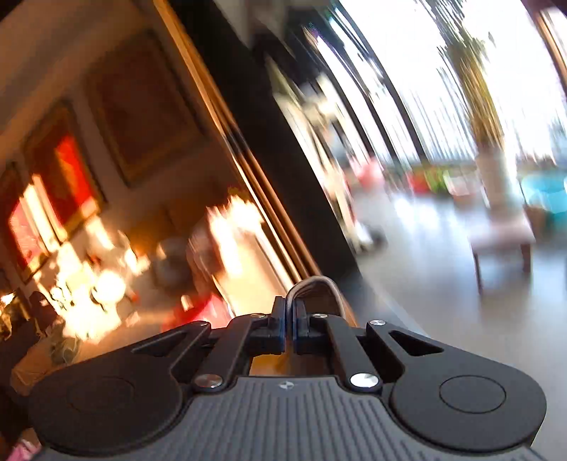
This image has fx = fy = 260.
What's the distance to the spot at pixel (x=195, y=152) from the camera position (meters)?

1.63 metres

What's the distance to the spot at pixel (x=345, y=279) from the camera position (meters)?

1.62 metres

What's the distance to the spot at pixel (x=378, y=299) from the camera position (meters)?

1.35 metres

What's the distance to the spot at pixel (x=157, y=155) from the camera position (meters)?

1.60 metres

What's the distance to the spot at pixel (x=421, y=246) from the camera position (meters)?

1.61 metres

